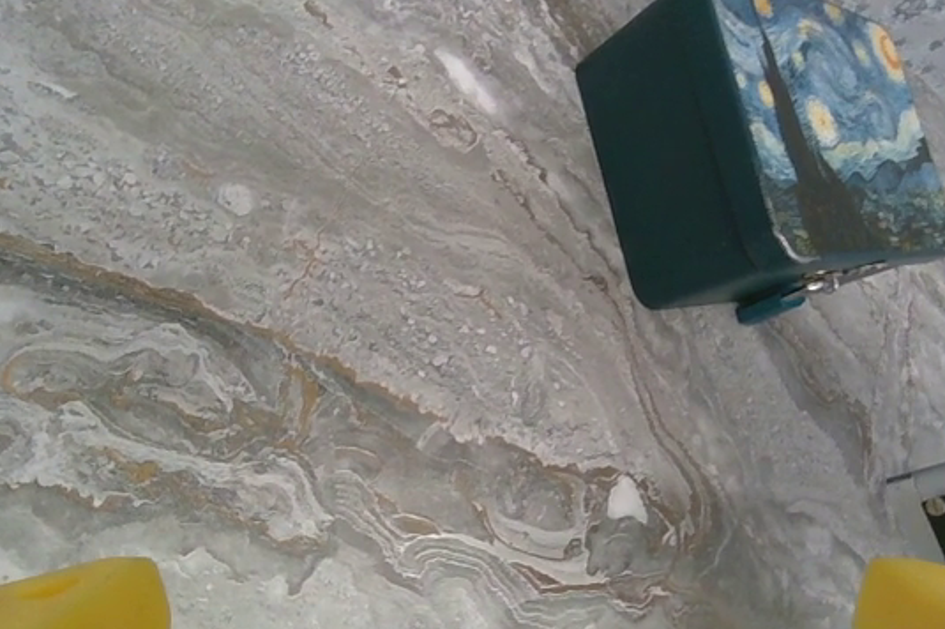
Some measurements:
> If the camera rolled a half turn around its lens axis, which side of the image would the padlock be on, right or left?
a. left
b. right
a
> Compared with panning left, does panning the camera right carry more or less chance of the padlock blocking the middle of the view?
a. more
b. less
a
